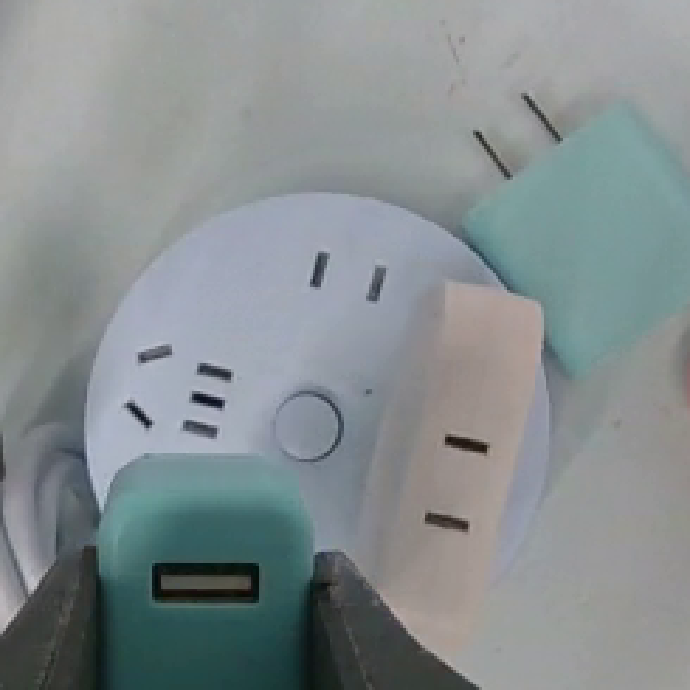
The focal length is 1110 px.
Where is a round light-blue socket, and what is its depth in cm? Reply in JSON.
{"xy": [252, 350], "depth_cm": 23.7}
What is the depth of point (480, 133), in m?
0.251
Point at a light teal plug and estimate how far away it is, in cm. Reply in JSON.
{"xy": [601, 237], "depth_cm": 22.1}
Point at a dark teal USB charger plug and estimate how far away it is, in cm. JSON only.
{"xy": [204, 685], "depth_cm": 13.1}
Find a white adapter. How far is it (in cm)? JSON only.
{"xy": [463, 452], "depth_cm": 17.3}
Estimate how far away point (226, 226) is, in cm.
23.8
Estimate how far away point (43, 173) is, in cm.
28.0
